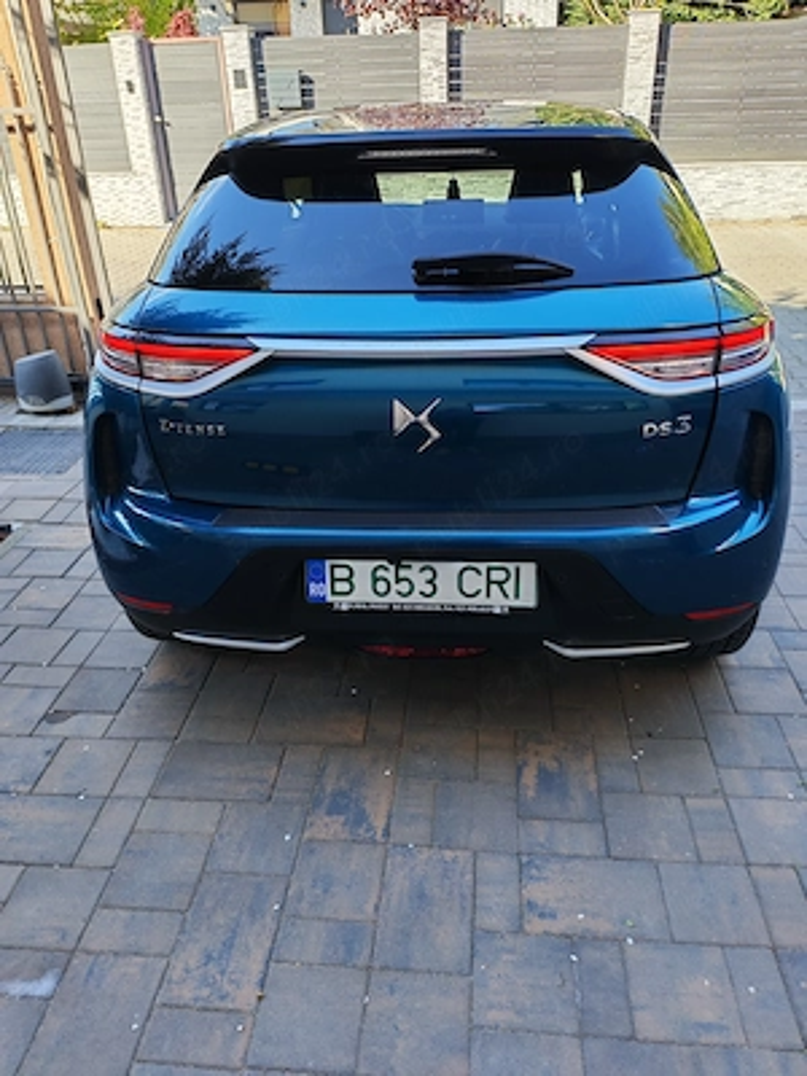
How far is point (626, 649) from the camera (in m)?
2.031
